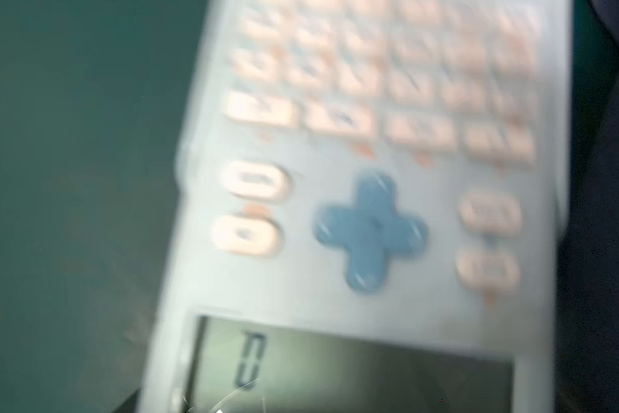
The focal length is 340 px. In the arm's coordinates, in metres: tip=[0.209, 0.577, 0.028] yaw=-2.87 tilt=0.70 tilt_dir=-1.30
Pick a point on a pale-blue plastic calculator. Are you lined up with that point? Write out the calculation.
Pale-blue plastic calculator: pixel (370, 150)
Going straight down, the gripper lands at: (346, 370)
Gap right in the image ≈ 0.005 m
Gap up in the image ≈ 0.049 m
Image right, in the arm's axes = (cos(yaw), sin(yaw)) = (cos(-2.87), sin(-2.87)) = (-0.963, -0.268)
Image up, in the arm's axes = (-sin(yaw), cos(yaw)) = (0.268, -0.963)
Move = gap right × image right + gap up × image up = 0.005 × (-0.963, -0.268) + 0.049 × (0.268, -0.963) = (0.008, -0.049) m
Target = tip + move = (0.209, 0.577) + (0.008, -0.049) = (0.217, 0.528) m
Distance to move = √(0.008² + (-0.049)²) = 0.050 m
Lined up (within 0.02 m)? 0.050 ≥ 0.02, so no
